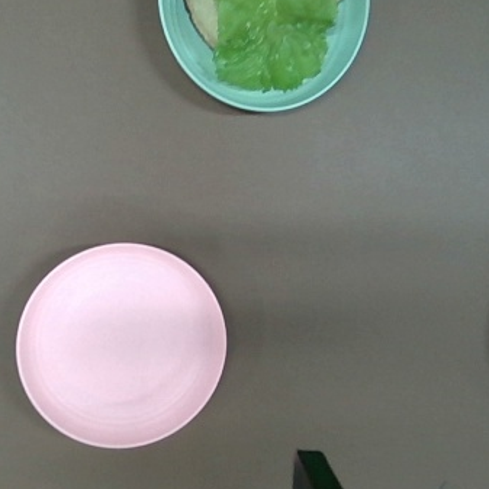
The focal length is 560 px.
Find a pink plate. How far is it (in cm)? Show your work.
Location: (121, 338)
Opposite edges: (16, 346), (225, 346)
Span in pixels = 225 - 16 = 209 px
Physical span ≈ 20.0 cm
Depth = focal length × physical span / span in pixels = 560 × 20.0 / 209 = 53.6 cm
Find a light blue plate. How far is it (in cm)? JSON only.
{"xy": [347, 41], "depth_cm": 53.4}
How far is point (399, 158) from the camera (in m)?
0.58
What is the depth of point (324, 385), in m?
0.60
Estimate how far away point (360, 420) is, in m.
0.61
